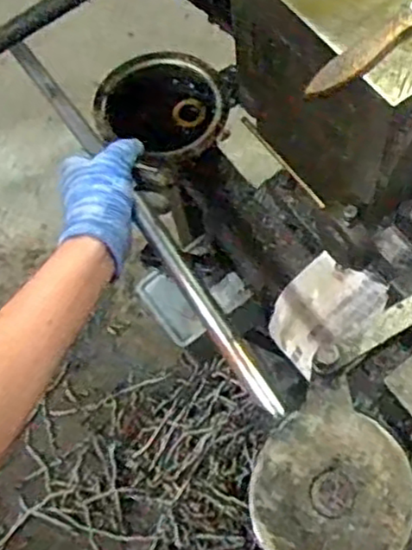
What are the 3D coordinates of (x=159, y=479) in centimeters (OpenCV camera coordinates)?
(-7.4, 35.2, 127.7)

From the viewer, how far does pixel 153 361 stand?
141.6 centimetres

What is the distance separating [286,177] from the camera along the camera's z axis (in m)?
0.685

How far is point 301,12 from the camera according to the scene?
0.424 meters

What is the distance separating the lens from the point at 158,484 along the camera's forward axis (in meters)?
1.275

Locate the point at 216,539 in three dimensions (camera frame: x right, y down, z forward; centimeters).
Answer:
(2.5, 43.7, 122.4)

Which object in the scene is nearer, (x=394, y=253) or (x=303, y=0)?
(x=303, y=0)

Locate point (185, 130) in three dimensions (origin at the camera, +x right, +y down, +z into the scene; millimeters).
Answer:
(-21, -157, 727)

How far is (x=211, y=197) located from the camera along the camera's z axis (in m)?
0.730

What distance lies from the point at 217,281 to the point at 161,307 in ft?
0.211

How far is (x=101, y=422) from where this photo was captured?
1370 millimetres

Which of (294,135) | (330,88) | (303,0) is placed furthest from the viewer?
(294,135)

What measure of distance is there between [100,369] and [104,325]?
3.82 inches

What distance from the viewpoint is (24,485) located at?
1.341m

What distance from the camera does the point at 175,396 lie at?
135.8 centimetres

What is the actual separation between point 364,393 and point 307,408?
1.88 inches

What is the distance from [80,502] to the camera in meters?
1.313

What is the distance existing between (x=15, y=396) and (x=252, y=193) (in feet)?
1.159

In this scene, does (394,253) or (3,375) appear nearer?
(3,375)

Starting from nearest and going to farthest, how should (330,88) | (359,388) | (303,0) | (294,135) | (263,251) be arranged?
(330,88) < (303,0) < (359,388) < (294,135) < (263,251)

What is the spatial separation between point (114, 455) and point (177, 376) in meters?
0.178

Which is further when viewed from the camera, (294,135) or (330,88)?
(294,135)

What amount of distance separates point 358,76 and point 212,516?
0.988 meters
